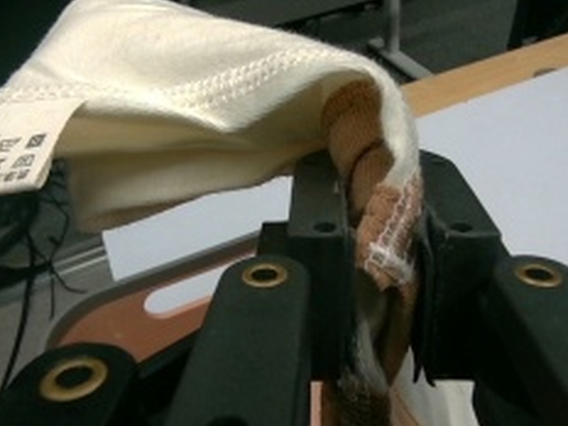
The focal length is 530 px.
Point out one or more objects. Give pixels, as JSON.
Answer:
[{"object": "small printed care label", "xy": [6, 150]}]

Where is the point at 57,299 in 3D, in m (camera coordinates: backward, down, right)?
(-1.420, 0.224, -0.577)

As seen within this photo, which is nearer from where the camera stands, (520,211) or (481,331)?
(481,331)

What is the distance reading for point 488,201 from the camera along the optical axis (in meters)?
0.456

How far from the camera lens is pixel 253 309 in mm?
69

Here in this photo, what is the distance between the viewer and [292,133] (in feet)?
0.365

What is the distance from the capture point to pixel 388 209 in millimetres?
87

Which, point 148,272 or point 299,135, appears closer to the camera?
point 299,135

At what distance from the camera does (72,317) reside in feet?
1.019

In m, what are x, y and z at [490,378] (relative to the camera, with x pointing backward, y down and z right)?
(-0.077, 0.025, 0.031)

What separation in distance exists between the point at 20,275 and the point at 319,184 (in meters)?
1.556

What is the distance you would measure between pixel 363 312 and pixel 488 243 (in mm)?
23

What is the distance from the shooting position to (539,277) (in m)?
0.074

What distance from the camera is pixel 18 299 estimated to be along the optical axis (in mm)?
1443

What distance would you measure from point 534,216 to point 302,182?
0.397m

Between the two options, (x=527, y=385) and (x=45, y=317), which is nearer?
(x=527, y=385)

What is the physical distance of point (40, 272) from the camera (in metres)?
1.503

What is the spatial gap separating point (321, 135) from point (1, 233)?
1.726m
